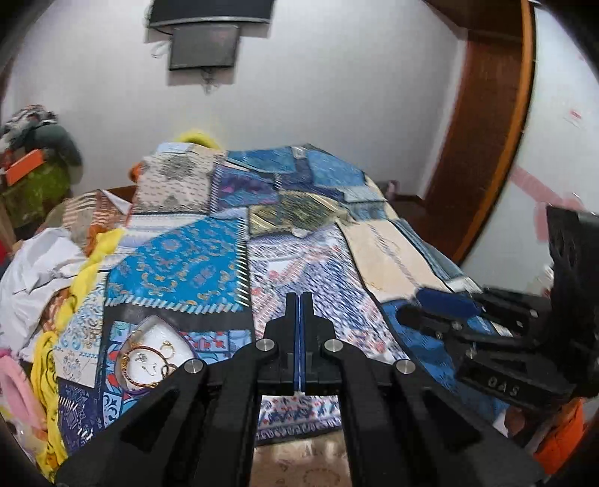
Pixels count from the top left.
**Question:** From the camera, how far is the surface at (200, 364) (m)?
**Answer:** 0.065 meters

**Question:** From the camera, how far is the surface at (346, 171) (m)?
**Answer:** 0.797 meters

**Question:** From the camera, how far is the surface at (355, 182) (m)?
**Answer:** 0.770 meters

**Question:** From the camera, how far is the surface at (253, 329) (m)?
**Answer:** 0.261 meters

**Question:** From the camera, how far is the surface at (234, 267) (m)?
**Answer:** 0.328 meters

**Question:** From the camera, how far is the surface at (311, 62) (m)?
**Answer:** 1.130 meters

**Question:** What's the range from the camera to the surface at (264, 199) (m)?
**Answer:** 0.547 meters

